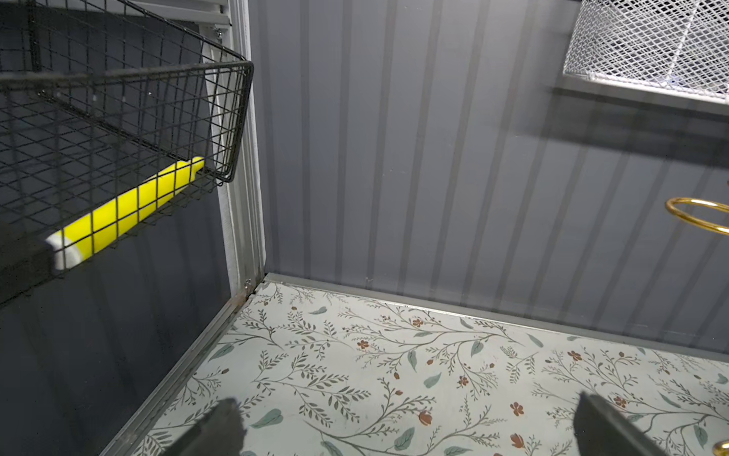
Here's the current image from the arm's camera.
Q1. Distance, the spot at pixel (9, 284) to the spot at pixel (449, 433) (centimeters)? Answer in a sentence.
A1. A string stretched from the spot at pixel (9, 284) to the spot at pixel (449, 433) would measure 38 cm.

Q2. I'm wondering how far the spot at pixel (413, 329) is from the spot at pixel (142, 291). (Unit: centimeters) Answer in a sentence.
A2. From the spot at pixel (142, 291) to the spot at pixel (413, 329) it is 35 cm.

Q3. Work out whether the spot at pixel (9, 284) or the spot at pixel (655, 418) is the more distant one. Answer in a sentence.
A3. Of the spot at pixel (9, 284) and the spot at pixel (655, 418), the one farther from the camera is the spot at pixel (655, 418).

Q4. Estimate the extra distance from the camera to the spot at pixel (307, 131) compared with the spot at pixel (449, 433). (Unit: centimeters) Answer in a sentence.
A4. From the viewpoint, the spot at pixel (307, 131) is farther than the spot at pixel (449, 433) by approximately 14 cm.

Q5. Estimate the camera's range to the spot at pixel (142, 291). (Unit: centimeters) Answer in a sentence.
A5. Measured from the camera, the spot at pixel (142, 291) is 43 cm away.

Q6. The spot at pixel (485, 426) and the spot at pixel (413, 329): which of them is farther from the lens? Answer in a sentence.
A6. Seen from the camera, of the spot at pixel (485, 426) and the spot at pixel (413, 329) the further one is the spot at pixel (413, 329).

